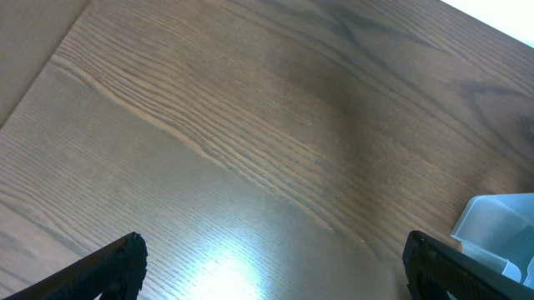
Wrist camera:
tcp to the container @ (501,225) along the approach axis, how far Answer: 18.9 cm
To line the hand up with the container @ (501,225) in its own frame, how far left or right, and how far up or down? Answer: 28.9 cm right; 15.9 cm down
